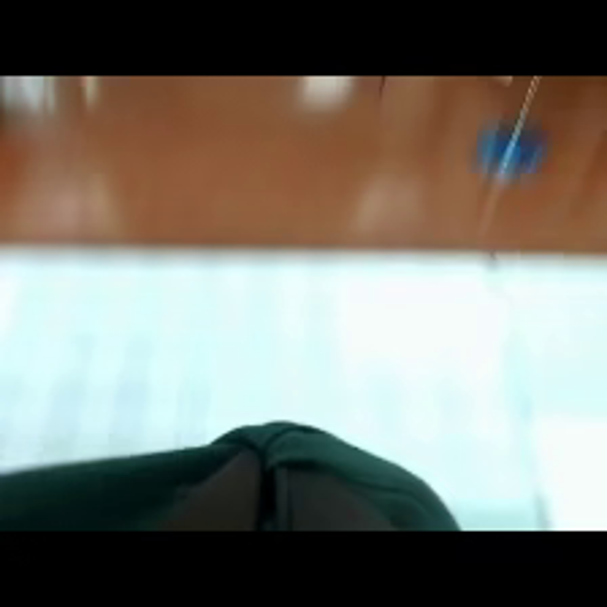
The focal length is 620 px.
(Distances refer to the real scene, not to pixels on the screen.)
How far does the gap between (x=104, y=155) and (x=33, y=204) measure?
5.03 inches

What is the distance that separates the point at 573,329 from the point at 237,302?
1.469 ft

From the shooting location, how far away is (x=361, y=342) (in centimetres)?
81.2

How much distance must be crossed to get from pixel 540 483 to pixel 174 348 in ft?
1.526

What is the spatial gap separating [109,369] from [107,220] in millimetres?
254

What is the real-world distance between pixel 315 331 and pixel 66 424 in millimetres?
335

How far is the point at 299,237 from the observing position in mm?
914

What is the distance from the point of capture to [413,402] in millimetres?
758

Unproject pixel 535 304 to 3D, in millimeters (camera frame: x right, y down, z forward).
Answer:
(370, -44, 847)

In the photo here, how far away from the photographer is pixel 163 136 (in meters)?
0.955

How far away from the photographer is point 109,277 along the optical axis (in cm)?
87.4

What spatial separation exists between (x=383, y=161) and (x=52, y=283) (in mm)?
539

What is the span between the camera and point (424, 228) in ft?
3.031

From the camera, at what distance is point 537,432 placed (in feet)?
2.405

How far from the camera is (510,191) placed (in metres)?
0.962

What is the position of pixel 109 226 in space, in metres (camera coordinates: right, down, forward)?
(-0.228, -0.165, 0.922)

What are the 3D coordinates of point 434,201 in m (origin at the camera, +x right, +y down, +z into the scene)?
(0.263, -0.208, 0.952)

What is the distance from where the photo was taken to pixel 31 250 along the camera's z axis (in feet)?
2.952
